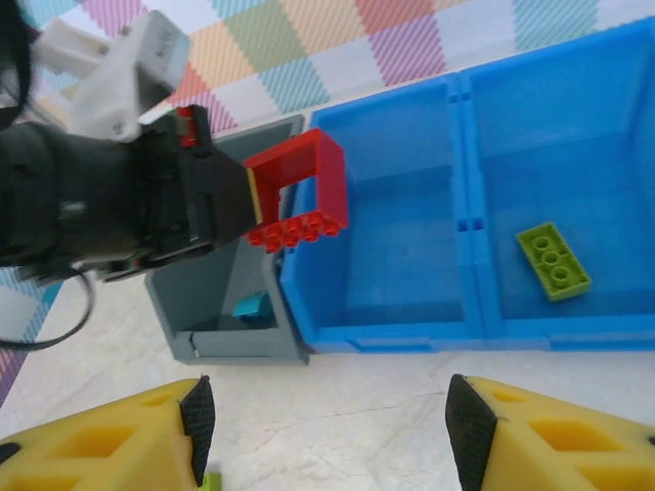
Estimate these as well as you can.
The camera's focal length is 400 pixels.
gripper has to go right for the boxy grey bin at pixel (197, 294)? Reply YES or NO.
NO.
Estimate the camera's range to the blue bin at pixel (387, 286).
41.2 centimetres.
Side offset from my fingertips to the blue bin at pixel (387, 286)?
Right by 6.3 centimetres.
How far forward of the tool tip is the boxy grey bin at pixel (197, 294), along the tool axis?
31.4 centimetres.
